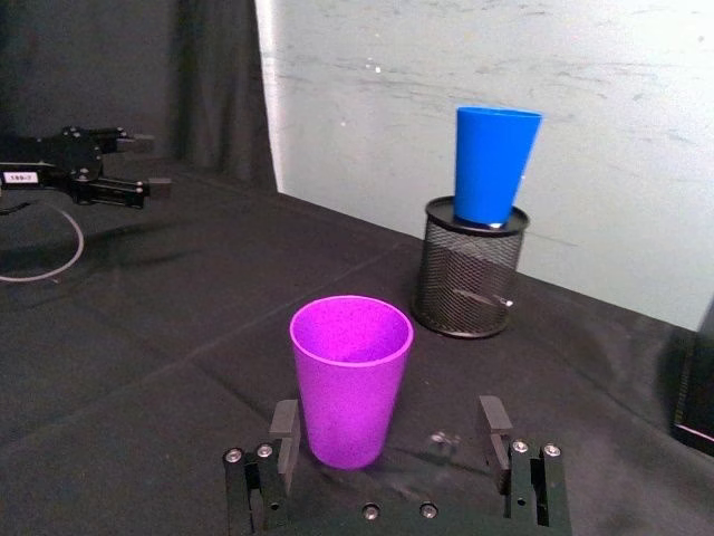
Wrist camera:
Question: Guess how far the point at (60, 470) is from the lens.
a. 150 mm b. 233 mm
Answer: b. 233 mm

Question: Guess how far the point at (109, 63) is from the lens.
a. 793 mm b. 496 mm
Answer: a. 793 mm

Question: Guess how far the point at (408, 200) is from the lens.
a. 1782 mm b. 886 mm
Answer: b. 886 mm

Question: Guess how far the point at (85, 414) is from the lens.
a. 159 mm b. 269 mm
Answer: b. 269 mm

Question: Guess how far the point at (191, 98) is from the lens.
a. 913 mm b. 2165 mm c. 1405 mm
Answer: a. 913 mm

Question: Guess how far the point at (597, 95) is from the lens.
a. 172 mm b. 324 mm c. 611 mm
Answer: c. 611 mm

